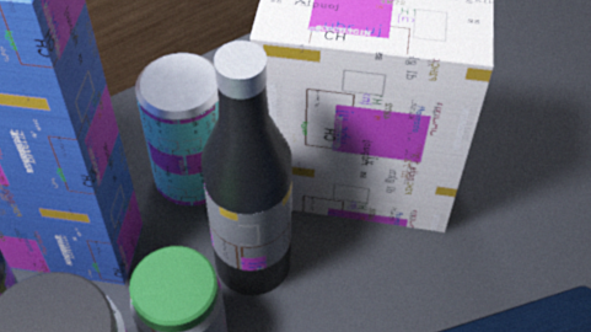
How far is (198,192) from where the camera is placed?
64.6cm

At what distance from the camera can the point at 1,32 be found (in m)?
0.403

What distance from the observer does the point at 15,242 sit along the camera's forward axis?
1.939ft

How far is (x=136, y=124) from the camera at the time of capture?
28.21 inches

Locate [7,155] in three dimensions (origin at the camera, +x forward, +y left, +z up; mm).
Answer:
(496, 183, 6)

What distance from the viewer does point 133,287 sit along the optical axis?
51.3 cm

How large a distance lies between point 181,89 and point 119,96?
17.6 cm

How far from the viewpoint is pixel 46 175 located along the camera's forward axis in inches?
20.01

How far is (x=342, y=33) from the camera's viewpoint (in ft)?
1.677

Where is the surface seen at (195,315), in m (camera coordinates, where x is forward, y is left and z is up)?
(0.503, 0.063, -0.094)

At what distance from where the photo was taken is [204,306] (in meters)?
0.506

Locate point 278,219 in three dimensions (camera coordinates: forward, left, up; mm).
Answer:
(546, 12, -36)

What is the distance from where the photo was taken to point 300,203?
2.145 ft
